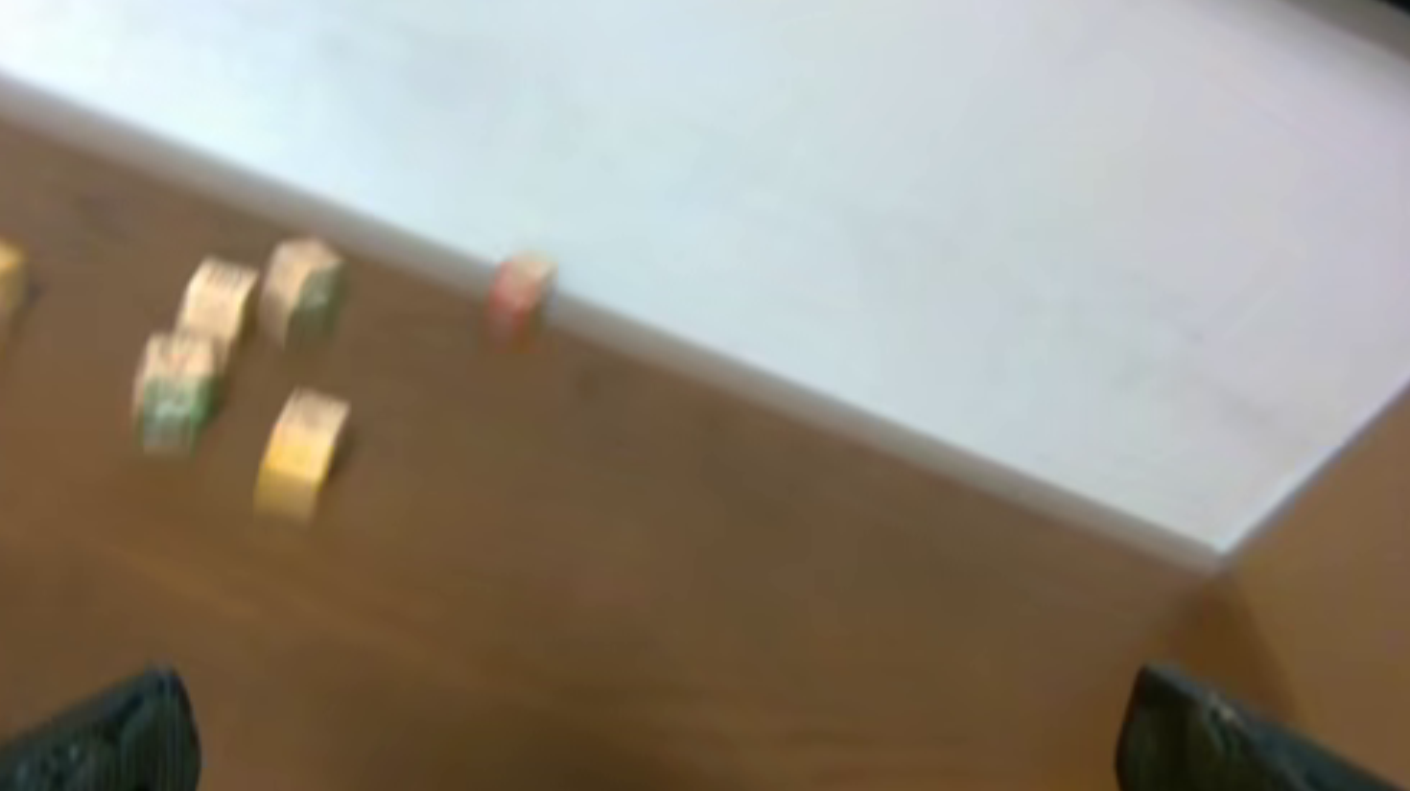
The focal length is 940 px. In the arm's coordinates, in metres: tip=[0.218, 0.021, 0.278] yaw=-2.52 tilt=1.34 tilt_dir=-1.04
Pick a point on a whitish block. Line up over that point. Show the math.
Whitish block: at (309, 430)
Spot straight below the gripper: below the picture
Offset right in the picture ≈ -0.086 m
Offset up in the picture ≈ 0.305 m
Picture right, in the arm's axes = (cos(yaw), sin(yaw)) = (cos(-2.52), sin(-2.52)) = (-0.813, -0.582)
Picture up, in the arm's axes = (-sin(yaw), cos(yaw)) = (0.582, -0.813)
Move = offset right × picture right + offset up × picture up = -0.086 × (-0.813, -0.582) + 0.305 × (0.582, -0.813) = (0.247, -0.198) m
Goal = tip + move = (0.218, 0.021) + (0.247, -0.198) = (0.465, -0.177) m
Length of the move = √(0.247² + (-0.198)²) = 0.317 m
Lined up before moving (within 0.02 m)? 0.317 ≥ 0.02, so no
